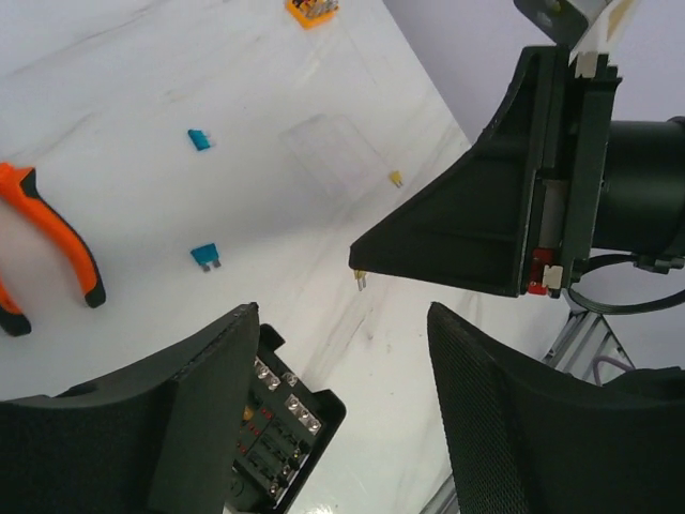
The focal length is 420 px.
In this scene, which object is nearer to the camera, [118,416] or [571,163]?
[118,416]

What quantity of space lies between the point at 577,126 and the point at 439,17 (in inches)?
25.80

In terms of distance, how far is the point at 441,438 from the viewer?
1.213 ft

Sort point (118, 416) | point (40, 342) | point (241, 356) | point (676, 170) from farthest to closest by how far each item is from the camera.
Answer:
point (40, 342), point (676, 170), point (241, 356), point (118, 416)

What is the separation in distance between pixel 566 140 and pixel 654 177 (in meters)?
0.035

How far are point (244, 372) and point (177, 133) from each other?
10.62 inches

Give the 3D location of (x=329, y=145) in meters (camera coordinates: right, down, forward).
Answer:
(-0.015, -0.123, 0.453)

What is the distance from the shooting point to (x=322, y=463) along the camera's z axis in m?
0.293

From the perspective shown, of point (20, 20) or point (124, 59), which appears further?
point (124, 59)

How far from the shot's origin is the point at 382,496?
1.019ft

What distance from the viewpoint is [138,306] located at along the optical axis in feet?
0.866

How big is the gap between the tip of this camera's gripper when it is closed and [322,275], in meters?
0.219

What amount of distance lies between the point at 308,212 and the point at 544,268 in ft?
0.828

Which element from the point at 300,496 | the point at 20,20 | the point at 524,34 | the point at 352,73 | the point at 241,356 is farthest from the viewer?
the point at 524,34

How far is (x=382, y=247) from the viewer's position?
200 millimetres

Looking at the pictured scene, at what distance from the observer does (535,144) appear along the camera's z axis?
0.162 meters

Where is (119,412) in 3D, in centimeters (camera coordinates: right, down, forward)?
(-3.3, 2.3, 6.2)

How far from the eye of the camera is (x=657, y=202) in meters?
0.160

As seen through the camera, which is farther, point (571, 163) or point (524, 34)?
point (524, 34)

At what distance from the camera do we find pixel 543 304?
59.7 cm

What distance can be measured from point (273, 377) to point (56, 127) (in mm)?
223

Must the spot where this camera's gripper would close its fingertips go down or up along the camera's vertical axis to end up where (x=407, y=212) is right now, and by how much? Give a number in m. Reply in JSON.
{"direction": "up", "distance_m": 0.039}

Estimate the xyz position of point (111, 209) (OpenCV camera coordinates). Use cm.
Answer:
(-15.6, -3.3, 28.0)

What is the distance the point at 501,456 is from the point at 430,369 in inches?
13.02

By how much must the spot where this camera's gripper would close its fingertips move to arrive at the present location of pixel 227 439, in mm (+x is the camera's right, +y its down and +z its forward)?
(-26, 32, -34)

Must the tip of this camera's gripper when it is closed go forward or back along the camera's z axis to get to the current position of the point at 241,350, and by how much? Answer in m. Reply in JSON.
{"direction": "back", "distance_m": 0.021}

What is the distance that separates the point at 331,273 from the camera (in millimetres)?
376
